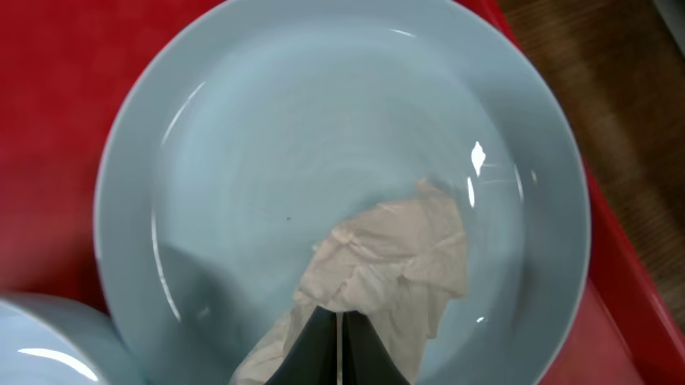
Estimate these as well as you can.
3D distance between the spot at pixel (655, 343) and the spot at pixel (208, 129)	21 centimetres
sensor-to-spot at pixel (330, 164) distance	14 centimetres
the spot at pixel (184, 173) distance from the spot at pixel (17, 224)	6 centimetres
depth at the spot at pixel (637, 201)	17 centimetres
